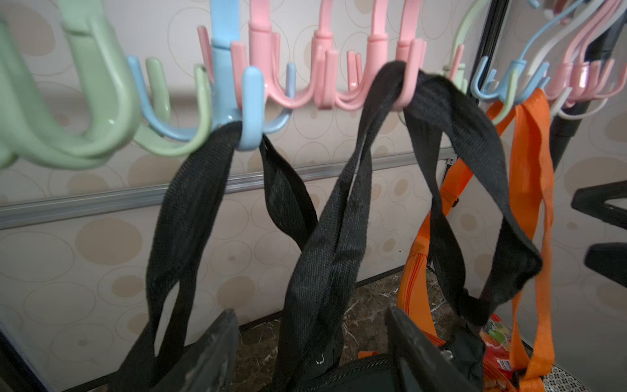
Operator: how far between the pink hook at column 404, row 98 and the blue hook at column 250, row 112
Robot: 8.2 centimeters
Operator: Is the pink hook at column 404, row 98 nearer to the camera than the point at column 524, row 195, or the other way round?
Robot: the pink hook at column 404, row 98
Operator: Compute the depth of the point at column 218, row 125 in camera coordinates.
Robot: 10.6 centimeters
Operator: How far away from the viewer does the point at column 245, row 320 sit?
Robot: 67.2 centimeters
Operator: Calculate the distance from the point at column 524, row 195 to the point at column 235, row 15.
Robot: 27.7 centimeters
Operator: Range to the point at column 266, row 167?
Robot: 14.0 centimeters
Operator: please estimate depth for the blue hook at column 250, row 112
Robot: 10.2 centimeters
